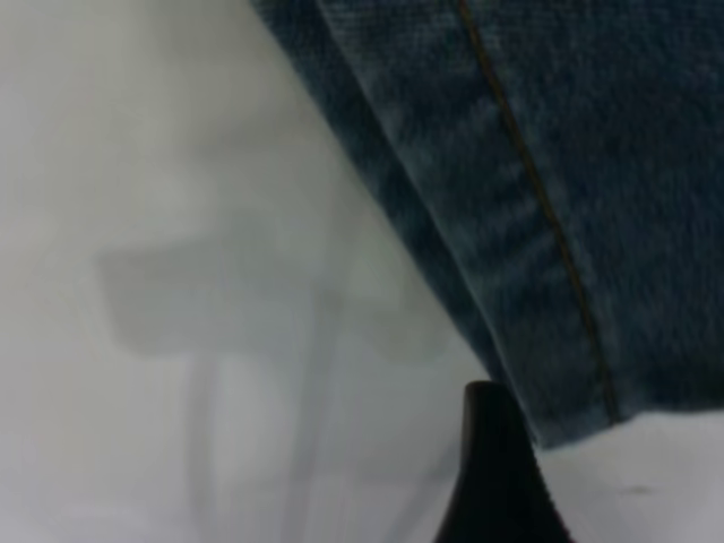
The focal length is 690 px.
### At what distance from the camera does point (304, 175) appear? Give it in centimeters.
11.1 centimeters from the camera.

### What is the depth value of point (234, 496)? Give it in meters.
0.157 meters.

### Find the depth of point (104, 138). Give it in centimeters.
The depth is 10.5 centimeters.

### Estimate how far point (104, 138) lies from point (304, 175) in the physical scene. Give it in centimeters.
I get 3.0 centimeters.

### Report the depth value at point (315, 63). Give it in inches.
It's about 4.0 inches away.

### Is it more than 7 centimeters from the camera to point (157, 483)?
Yes

